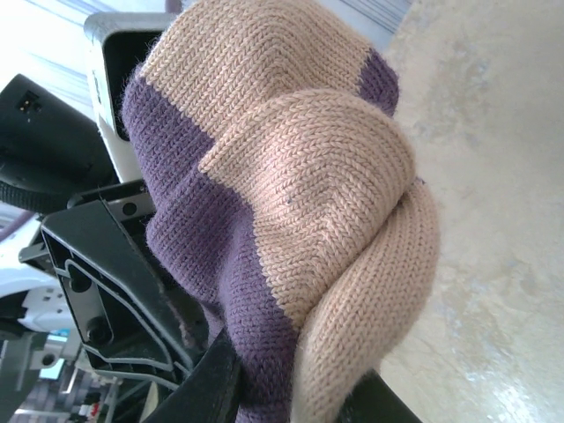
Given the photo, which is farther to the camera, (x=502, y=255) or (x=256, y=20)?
(x=502, y=255)

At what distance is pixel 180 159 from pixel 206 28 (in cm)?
2.5

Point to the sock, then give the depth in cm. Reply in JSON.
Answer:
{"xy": [291, 203], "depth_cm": 6.6}

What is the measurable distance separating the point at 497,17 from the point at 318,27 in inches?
14.57

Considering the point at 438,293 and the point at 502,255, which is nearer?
the point at 502,255

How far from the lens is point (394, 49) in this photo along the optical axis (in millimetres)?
497

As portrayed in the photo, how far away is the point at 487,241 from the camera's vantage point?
0.881ft

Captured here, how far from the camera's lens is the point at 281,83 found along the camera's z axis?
0.214ft

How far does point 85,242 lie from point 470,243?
0.275m

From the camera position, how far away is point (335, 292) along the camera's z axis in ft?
0.214

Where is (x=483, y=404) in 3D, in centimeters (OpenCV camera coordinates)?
(13.8, 13.2, 23.3)

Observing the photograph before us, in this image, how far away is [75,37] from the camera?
1.624 ft

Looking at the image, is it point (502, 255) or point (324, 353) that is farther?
point (502, 255)

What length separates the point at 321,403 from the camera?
0.060 metres

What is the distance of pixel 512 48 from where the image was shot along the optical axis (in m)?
0.305

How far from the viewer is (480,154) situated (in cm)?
30.1

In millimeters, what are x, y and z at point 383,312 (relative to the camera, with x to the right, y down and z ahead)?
(18, 18, 60)
